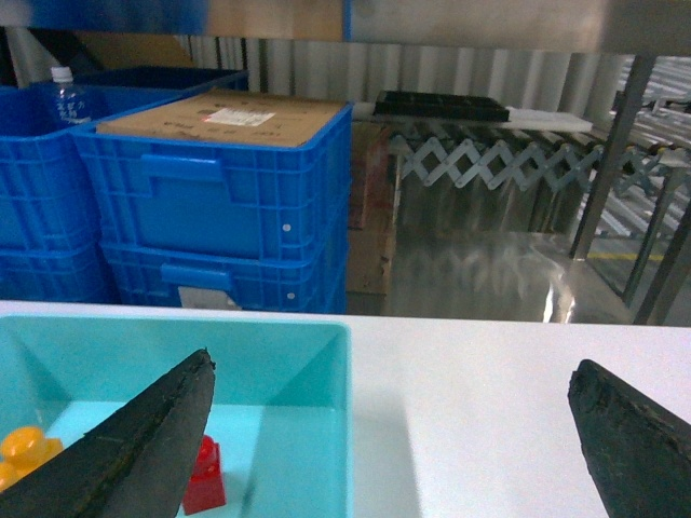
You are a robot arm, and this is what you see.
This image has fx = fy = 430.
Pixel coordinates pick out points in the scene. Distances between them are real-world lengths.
How far would I have to move to get from point column 170, row 438 to point column 157, row 128 in a straight line? Roughly is fine.

Roughly 63 centimeters

Quick one: depth of point column 170, row 438? Roughly is fine.

Roughly 8 centimeters

Any idea how far point column 606, row 65 is from point column 27, row 179? Roughly is fine.

Roughly 215 centimeters

checking depth order, point column 550, row 82 or point column 184, row 484 nearer the camera?

Point column 184, row 484

Which of these is closer to the viewer: point column 157, row 128 or point column 606, row 65?

Point column 157, row 128

Could you tell me how far apart point column 312, row 255 and point column 184, row 484 really are? Roughly is fine.

Roughly 53 centimeters

